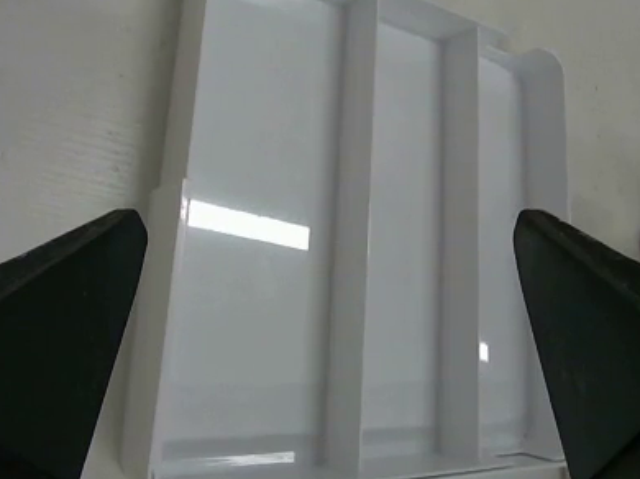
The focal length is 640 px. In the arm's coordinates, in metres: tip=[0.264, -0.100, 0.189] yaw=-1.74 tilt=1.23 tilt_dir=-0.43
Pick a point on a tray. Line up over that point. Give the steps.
Tray: pixel (332, 335)
Where the gripper would land: (110, 276)
Offset right in the picture ≈ 0.118 m
Offset up in the picture ≈ -0.026 m
Picture right, in the arm's axes = (cos(yaw), sin(yaw)) = (cos(-1.74), sin(-1.74)) = (-0.168, -0.986)
Picture up, in the arm's axes = (-sin(yaw), cos(yaw)) = (0.986, -0.168)
Move = offset right × picture right + offset up × picture up = 0.118 × (-0.168, -0.986) + (-0.026) × (0.986, -0.168) = (-0.045, -0.112) m
Target = tip + move = (0.264, -0.100) + (-0.045, -0.112) = (0.219, -0.212) m
Length of the move = √((-0.045)² + (-0.112)²) = 0.121 m
Lined up to begin with (within 0.02 m)? 0.121 ≥ 0.02, so no
